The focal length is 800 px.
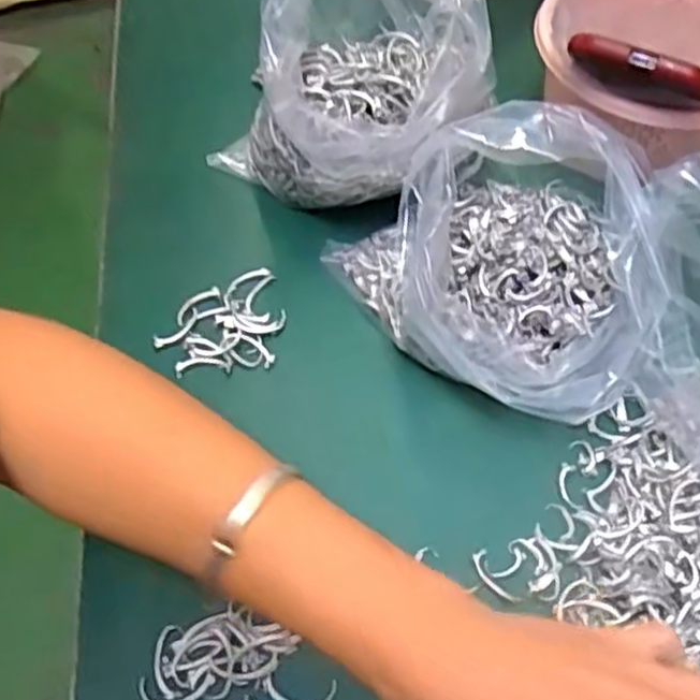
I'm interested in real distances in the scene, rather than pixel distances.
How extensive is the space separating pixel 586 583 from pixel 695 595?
4.8 cm

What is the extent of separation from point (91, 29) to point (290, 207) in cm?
131.6

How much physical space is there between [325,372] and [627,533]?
0.582ft

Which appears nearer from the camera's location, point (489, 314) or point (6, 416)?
point (6, 416)

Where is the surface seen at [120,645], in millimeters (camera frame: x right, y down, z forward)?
(-102, 130, 367)

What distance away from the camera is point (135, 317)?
17.76 inches

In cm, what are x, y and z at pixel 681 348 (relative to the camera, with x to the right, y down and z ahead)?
(18.4, -0.2, 44.1)

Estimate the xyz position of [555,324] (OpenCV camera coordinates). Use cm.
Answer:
(10.7, -1.4, 41.4)

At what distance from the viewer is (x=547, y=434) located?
0.434 meters

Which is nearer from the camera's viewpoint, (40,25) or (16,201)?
(16,201)

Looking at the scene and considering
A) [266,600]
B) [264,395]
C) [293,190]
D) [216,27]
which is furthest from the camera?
[216,27]

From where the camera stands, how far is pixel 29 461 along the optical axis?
0.307 m

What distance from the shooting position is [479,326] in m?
0.416

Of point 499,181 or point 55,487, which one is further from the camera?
point 499,181

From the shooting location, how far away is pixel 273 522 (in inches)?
12.00

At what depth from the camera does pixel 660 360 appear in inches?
17.36

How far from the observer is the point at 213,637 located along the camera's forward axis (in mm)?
372

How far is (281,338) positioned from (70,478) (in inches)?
6.85

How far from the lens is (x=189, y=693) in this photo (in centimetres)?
36.3

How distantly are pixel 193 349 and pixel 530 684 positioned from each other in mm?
252

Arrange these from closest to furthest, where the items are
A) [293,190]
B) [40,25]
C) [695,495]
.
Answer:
[695,495], [293,190], [40,25]

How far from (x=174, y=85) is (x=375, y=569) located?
0.500 meters

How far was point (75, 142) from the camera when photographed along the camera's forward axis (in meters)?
1.363
